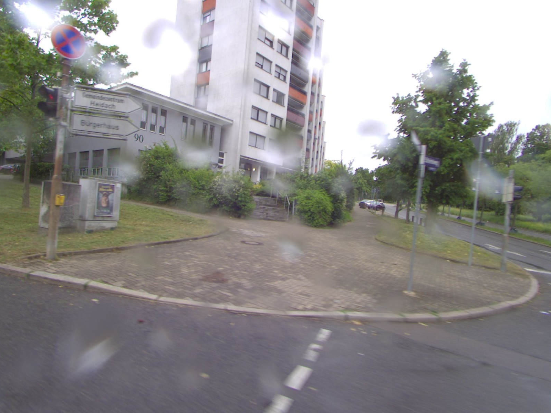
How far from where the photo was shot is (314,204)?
62.8 feet

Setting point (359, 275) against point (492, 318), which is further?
point (359, 275)

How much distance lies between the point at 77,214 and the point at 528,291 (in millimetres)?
12068

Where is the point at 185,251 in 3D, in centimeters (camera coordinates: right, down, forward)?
(-230, 112, 855)

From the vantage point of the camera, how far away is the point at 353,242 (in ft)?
48.6

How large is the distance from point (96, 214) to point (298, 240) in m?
7.11

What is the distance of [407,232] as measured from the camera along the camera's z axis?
813 inches

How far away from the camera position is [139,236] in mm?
9251

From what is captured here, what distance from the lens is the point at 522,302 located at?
8.17 metres

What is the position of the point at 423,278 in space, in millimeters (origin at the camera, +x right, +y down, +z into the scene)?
(3887, 1847, 9122)

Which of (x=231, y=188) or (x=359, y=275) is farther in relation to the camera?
(x=231, y=188)

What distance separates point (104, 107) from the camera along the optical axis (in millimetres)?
6376

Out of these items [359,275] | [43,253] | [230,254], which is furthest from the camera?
[230,254]

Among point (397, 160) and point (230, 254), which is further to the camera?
point (397, 160)

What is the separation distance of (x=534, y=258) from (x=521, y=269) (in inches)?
272

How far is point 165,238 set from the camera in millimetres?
9520

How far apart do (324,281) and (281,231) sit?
26.9 ft

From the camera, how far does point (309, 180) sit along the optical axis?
22.9 m

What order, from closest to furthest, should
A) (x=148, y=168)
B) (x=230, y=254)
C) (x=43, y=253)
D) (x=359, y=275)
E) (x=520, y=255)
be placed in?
1. (x=43, y=253)
2. (x=359, y=275)
3. (x=230, y=254)
4. (x=520, y=255)
5. (x=148, y=168)

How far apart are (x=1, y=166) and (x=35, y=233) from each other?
5867 centimetres

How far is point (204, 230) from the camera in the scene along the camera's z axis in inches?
477

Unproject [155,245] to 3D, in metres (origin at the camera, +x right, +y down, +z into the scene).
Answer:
(-3.17, 0.99, 8.76)

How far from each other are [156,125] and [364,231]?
1903 centimetres
